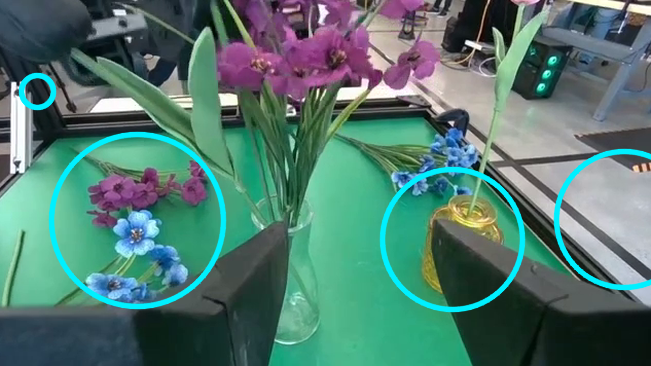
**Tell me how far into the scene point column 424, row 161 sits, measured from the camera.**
0.53 m

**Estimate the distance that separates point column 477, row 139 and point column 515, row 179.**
0.49 m

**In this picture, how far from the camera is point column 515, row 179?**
1.96 m

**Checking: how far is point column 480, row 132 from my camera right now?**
2.44 m

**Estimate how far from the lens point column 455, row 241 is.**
0.09 m

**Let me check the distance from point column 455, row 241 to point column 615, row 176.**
2.59 m

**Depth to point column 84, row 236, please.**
0.41 m

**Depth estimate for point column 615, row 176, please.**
2.01 m

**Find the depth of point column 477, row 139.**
2.35 m

